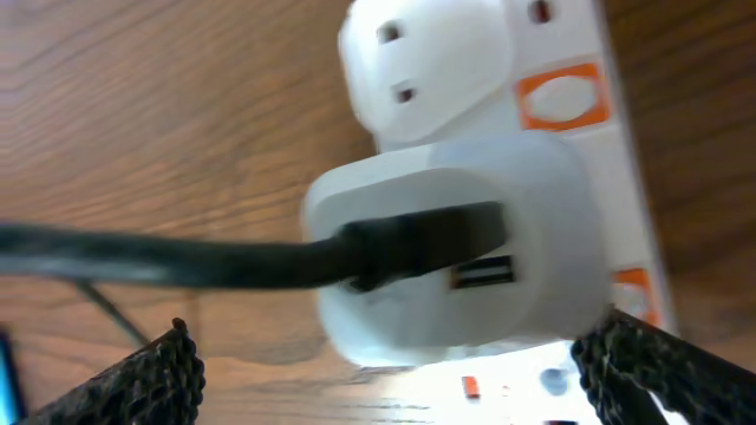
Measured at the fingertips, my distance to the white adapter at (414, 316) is 0.02 metres.
